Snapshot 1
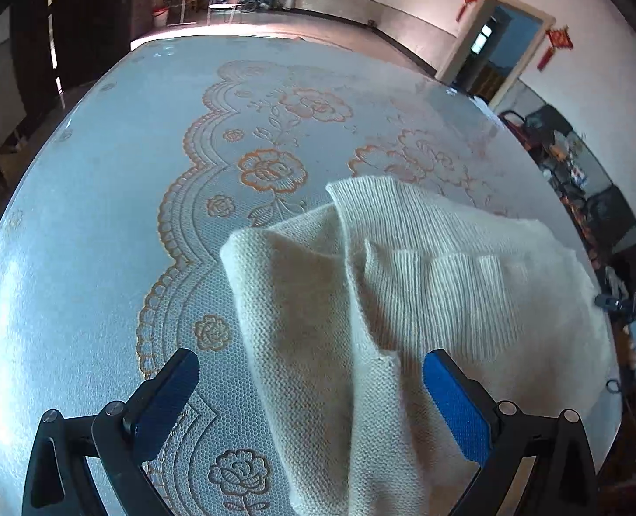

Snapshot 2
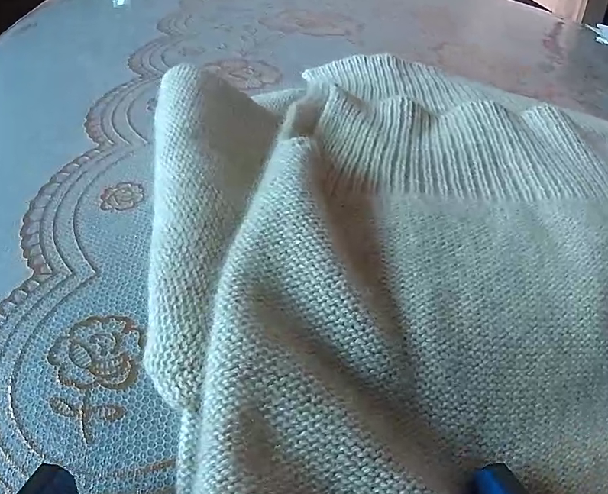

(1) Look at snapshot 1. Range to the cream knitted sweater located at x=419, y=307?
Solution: 14.8 cm
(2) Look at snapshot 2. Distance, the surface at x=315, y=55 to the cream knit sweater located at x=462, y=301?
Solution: 26.2 cm
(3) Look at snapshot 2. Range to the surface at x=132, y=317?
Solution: 14.5 cm
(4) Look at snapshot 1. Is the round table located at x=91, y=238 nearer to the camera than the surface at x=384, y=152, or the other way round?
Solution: the round table located at x=91, y=238
